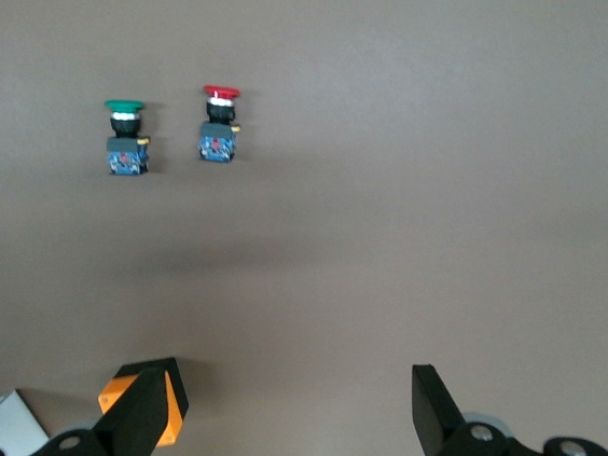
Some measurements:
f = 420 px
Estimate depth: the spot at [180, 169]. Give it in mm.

482 mm.

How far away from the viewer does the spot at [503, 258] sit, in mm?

505 mm.

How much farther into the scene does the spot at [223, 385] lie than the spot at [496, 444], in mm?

454 mm.

